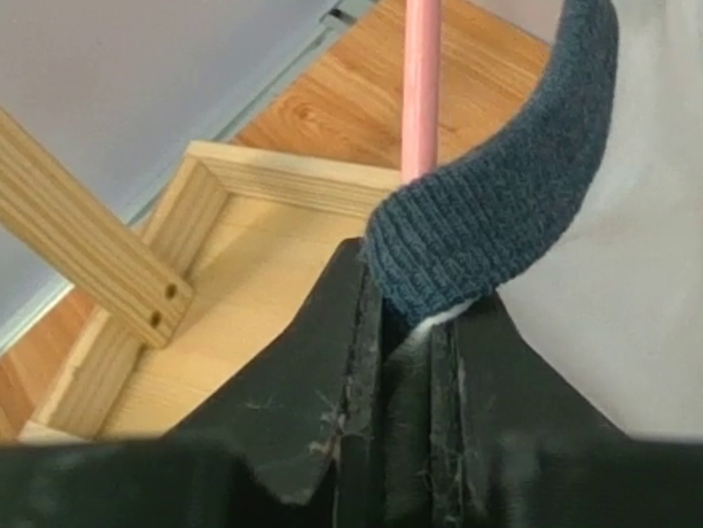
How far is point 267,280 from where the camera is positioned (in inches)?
28.69

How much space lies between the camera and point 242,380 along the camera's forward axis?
98 mm

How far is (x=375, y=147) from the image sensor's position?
75.8cm

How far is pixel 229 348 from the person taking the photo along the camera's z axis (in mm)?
713

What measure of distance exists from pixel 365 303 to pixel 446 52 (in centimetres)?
68.5

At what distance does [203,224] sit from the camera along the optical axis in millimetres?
767

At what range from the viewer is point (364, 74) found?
801 millimetres

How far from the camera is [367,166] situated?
2.472ft

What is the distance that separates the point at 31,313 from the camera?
32.61 inches

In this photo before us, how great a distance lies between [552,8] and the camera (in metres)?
0.69

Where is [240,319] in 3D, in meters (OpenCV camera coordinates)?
(-0.074, 0.036, 0.722)

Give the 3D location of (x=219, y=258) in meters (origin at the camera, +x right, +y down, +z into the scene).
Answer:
(-0.093, -0.006, 0.758)

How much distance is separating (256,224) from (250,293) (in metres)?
0.06

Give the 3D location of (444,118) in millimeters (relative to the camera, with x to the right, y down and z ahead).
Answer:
(69, -106, 744)

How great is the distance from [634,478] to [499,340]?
0.07 metres
